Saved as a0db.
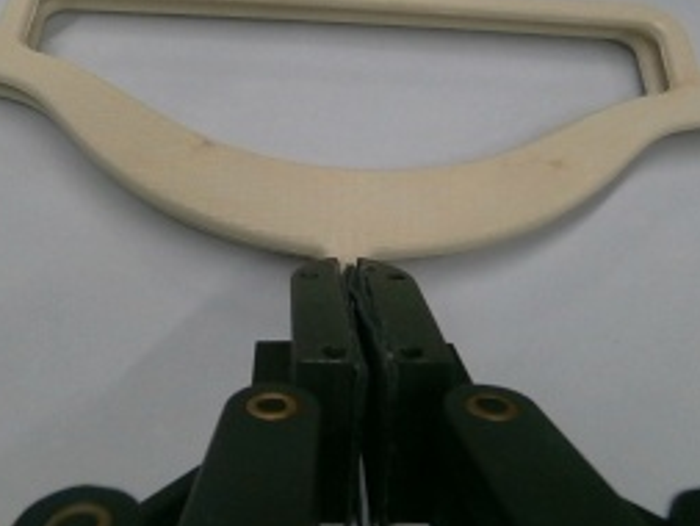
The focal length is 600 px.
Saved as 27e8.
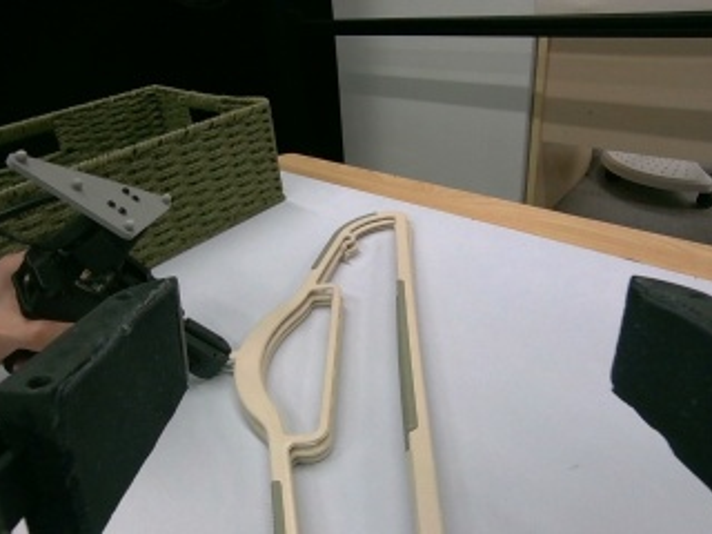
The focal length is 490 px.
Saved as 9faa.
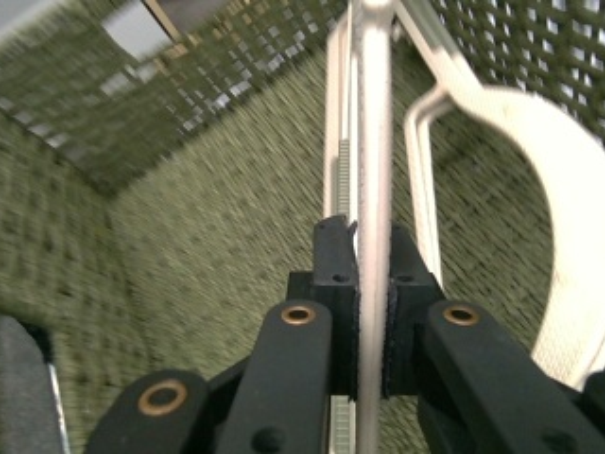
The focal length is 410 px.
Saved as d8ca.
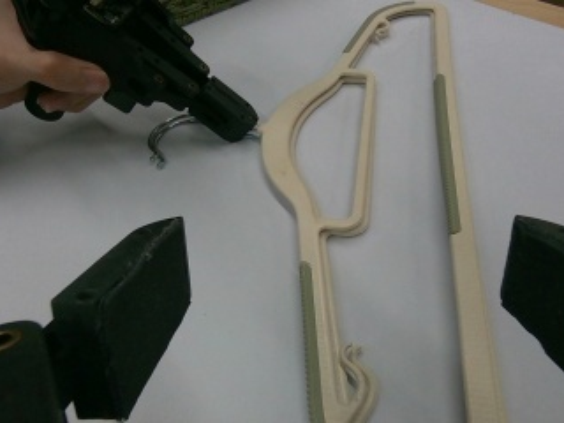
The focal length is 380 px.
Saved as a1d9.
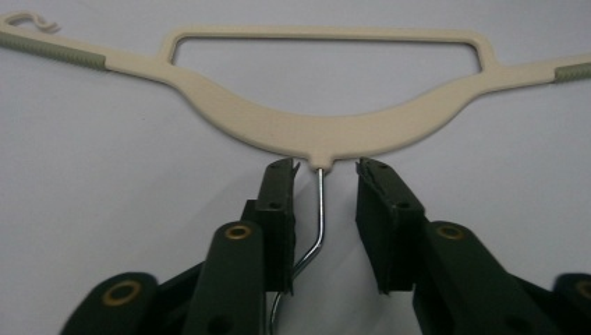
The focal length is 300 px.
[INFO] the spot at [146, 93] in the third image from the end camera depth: 28 cm.
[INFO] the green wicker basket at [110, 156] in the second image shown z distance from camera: 43 cm.
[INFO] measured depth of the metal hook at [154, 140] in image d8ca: 28 cm.
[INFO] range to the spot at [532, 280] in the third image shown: 19 cm.
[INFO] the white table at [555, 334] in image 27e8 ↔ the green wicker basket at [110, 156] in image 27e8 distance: 40 cm.
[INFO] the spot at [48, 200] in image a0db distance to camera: 12 cm.
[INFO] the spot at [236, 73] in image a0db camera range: 14 cm.
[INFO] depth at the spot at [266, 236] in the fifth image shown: 7 cm.
